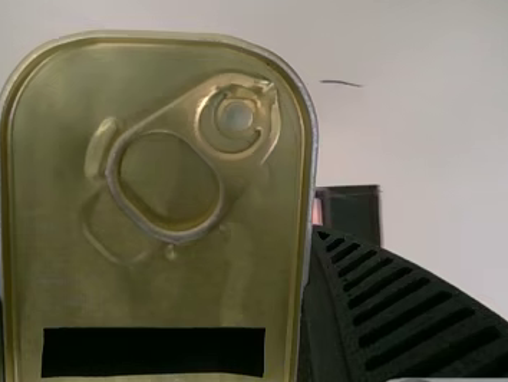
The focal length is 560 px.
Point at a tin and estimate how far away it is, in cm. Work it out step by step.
Position in the image: (157, 152)
Opposite edges: (0, 287), (302, 287)
Apparent size = 302 - 0 = 302 px
Real size: about 5.5 cm
Depth = focal length * real size / apparent size = 560 * 5.5 / 302 = 10.2 cm
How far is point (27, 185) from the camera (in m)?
0.099
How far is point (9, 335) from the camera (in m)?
0.101
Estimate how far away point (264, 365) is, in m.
0.106
